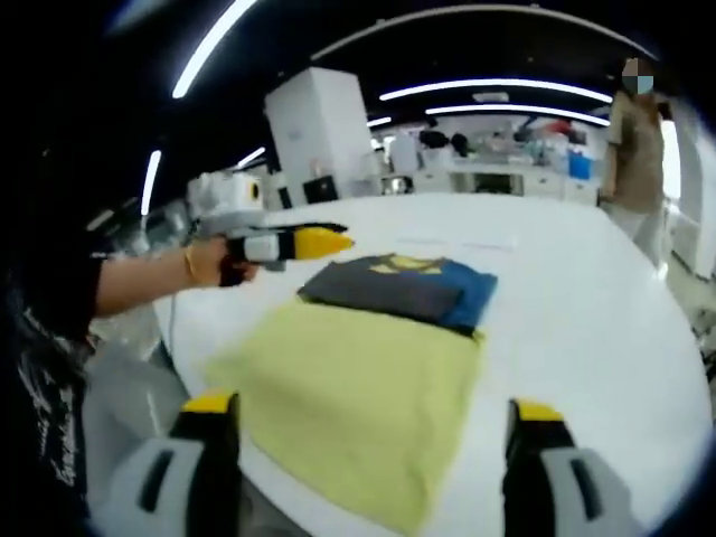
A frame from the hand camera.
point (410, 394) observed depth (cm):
22.9
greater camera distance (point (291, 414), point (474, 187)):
point (474, 187)
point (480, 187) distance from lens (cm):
278.4
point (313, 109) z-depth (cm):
219.9
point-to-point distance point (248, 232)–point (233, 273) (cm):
6.3
